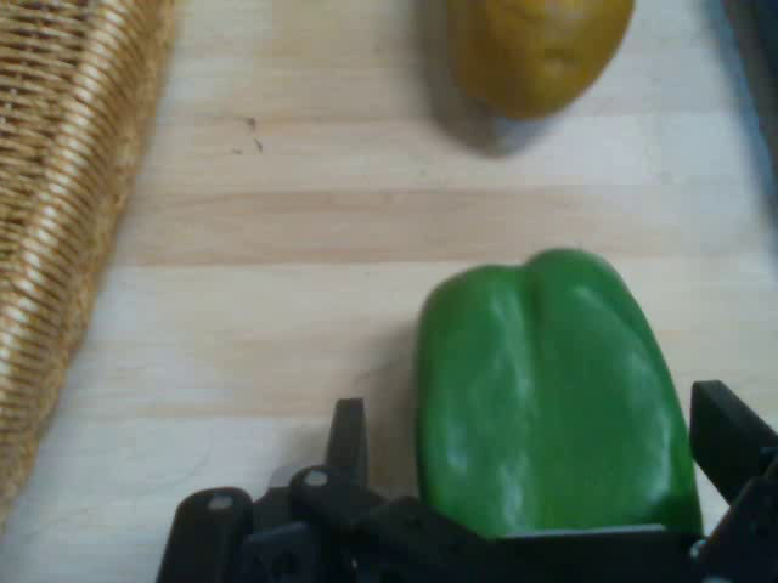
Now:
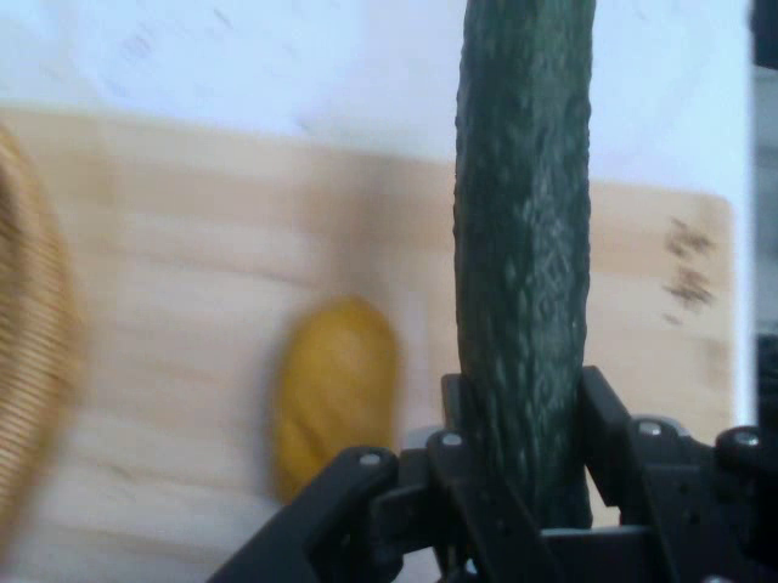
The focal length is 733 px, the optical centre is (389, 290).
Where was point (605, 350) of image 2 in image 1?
out of view
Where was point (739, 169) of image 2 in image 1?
out of view
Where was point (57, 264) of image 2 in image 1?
out of view
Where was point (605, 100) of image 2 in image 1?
out of view
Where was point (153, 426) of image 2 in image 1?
[279, 67]
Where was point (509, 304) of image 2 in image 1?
out of view
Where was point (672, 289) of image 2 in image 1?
out of view
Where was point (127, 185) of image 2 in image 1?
out of view
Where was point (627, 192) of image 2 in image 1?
out of view
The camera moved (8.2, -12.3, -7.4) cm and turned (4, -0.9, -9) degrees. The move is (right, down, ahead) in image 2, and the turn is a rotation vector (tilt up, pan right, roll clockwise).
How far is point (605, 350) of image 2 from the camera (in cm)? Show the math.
In image 1: out of view, so can't triangulate
Estimated depth ≈ 33.3 cm
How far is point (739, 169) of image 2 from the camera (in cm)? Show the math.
In image 1: out of view, so can't triangulate
Estimated depth ≈ 35.5 cm
